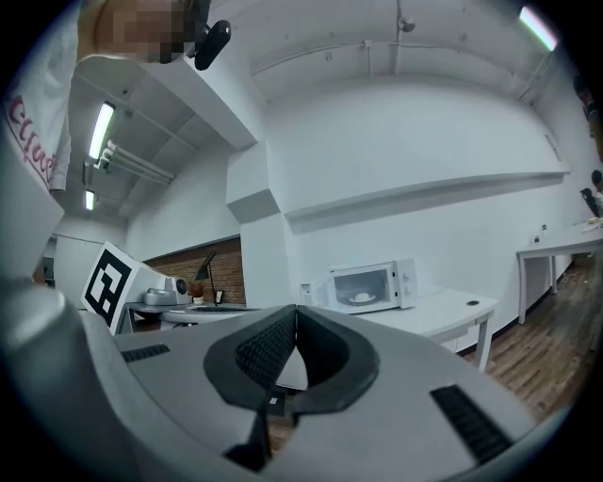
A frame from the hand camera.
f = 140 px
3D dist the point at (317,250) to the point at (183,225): 176.8 centimetres.
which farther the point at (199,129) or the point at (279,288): The point at (199,129).
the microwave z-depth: 75.0 centimetres.
